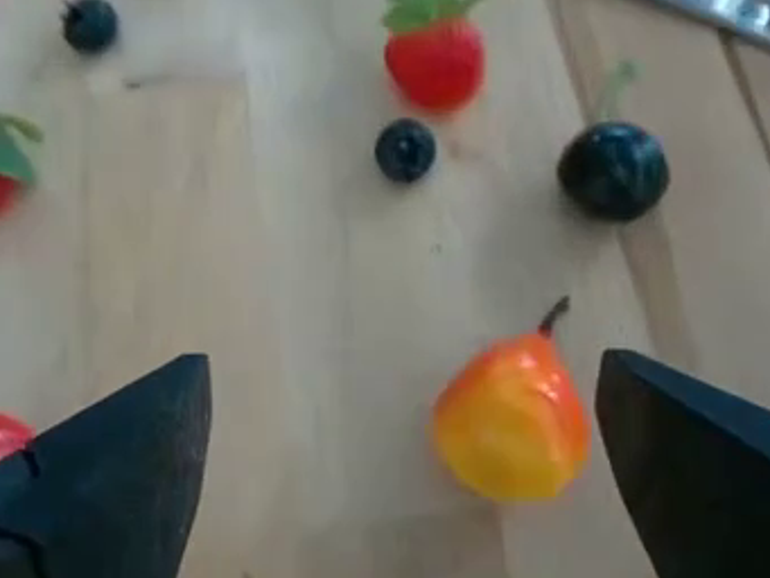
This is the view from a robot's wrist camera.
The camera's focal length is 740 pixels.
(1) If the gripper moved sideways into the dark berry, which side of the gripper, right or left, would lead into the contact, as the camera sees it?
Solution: right
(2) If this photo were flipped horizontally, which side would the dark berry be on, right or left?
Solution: left
